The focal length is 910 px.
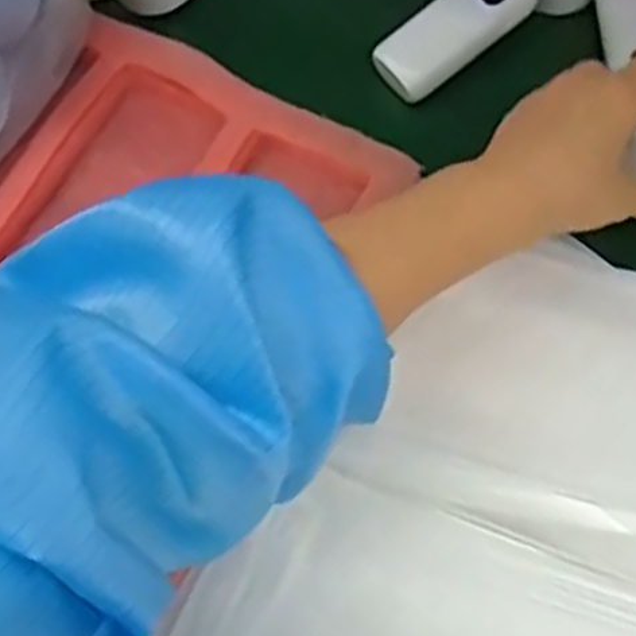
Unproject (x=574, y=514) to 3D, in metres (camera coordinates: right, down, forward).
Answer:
(0.121, 0.092, 0.418)

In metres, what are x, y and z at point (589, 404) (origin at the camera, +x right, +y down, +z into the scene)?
(0.132, 0.042, 0.434)

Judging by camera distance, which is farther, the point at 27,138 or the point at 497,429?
the point at 27,138

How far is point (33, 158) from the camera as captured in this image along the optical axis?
0.53 meters

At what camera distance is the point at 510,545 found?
16.42 inches

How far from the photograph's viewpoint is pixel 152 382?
1.002ft

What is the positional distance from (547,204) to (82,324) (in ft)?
0.70

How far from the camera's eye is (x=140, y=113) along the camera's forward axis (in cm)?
54.0

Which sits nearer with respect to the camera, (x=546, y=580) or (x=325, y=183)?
(x=546, y=580)

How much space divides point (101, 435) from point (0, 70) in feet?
0.96

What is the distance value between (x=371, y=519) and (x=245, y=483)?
11.0cm

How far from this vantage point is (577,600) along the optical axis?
403mm

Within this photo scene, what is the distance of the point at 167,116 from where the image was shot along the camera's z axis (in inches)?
20.98

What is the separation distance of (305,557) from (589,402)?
15.6 centimetres

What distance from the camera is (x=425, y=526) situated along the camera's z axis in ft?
1.40

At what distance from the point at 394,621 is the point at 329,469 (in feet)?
0.26

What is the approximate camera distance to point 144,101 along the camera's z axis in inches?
21.31

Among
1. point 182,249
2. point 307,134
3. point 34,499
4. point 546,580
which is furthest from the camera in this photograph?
point 307,134

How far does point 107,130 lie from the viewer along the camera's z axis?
0.54m

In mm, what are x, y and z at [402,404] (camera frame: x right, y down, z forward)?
(42, 43, 447)

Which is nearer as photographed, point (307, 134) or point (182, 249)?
point (182, 249)

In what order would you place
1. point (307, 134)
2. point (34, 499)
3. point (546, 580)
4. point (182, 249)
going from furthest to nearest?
point (307, 134)
point (546, 580)
point (182, 249)
point (34, 499)
